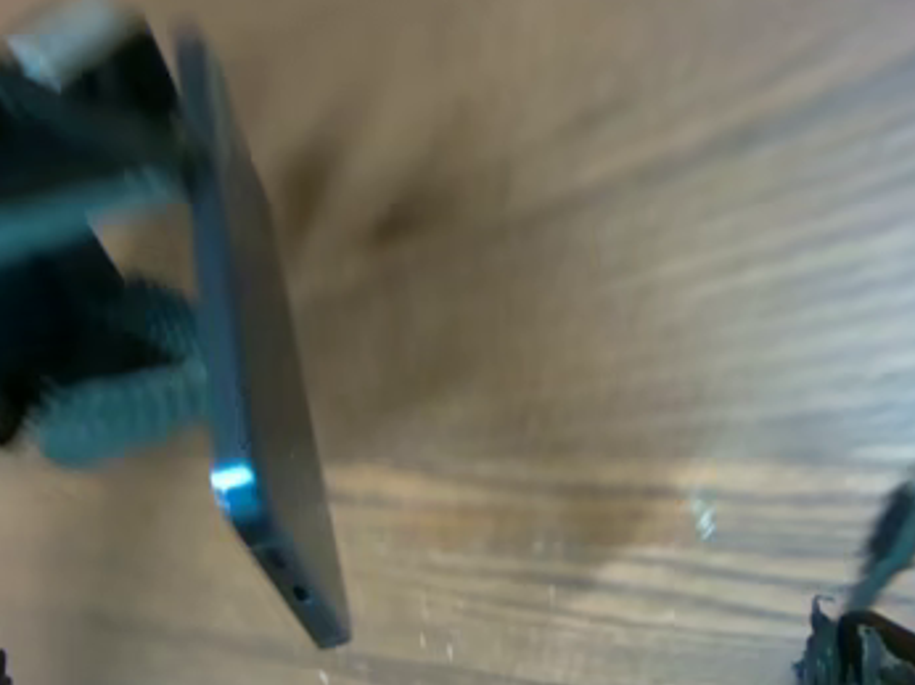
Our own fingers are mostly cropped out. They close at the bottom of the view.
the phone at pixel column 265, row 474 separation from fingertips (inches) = 2.5
